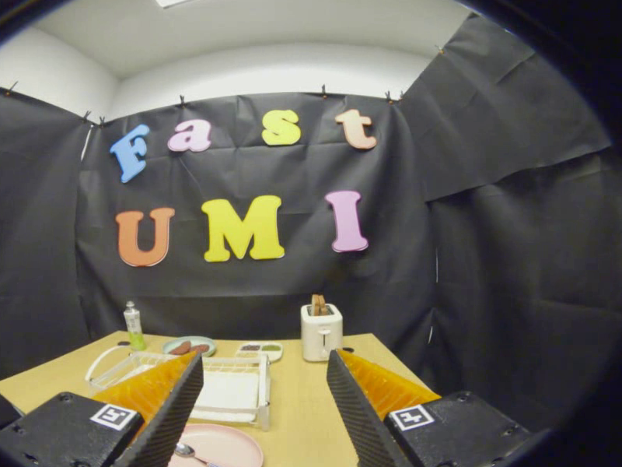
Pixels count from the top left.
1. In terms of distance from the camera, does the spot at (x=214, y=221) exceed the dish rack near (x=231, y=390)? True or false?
true
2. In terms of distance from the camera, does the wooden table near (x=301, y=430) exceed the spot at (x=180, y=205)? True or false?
false
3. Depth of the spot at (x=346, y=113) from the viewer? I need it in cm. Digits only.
121.6
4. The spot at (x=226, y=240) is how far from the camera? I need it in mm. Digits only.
1045
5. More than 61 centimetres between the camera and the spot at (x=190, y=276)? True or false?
true
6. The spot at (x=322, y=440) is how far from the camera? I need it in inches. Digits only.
11.2
